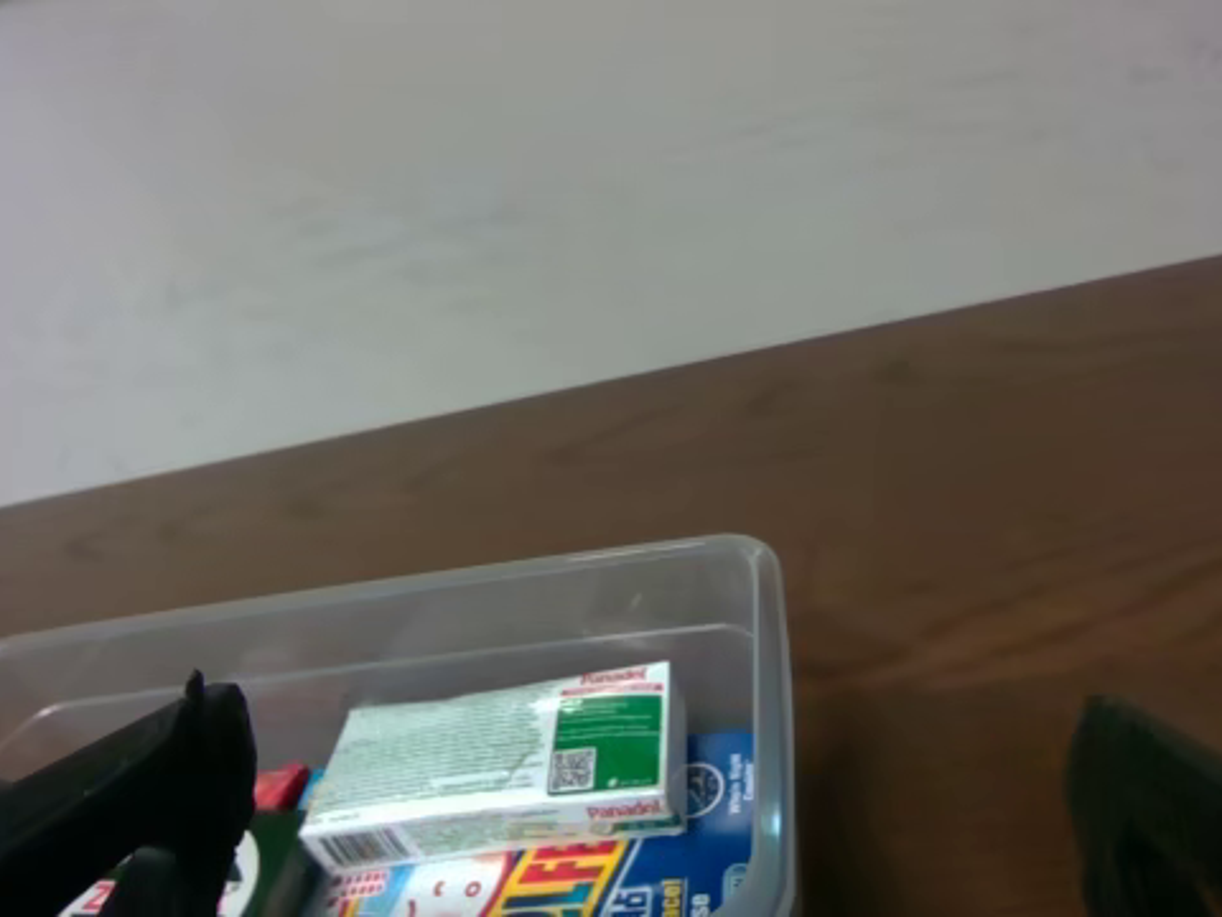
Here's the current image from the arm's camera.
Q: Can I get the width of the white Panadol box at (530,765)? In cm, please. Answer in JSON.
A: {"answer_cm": 4.9}
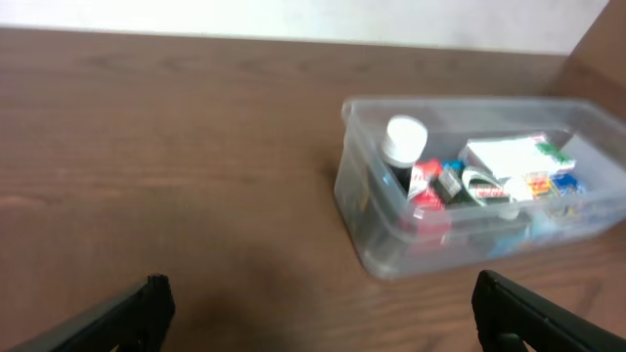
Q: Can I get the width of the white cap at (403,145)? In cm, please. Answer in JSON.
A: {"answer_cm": 2.9}
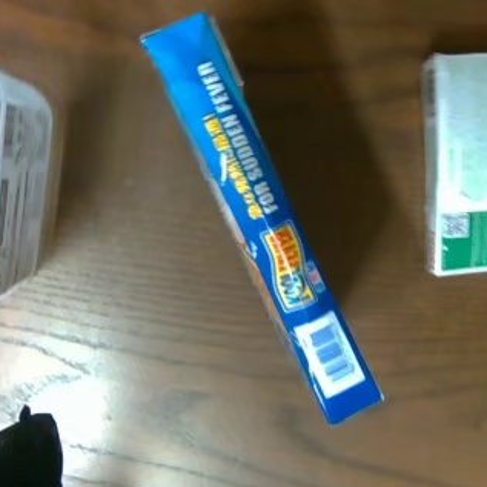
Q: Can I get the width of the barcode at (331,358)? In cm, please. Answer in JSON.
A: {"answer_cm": 1.8}
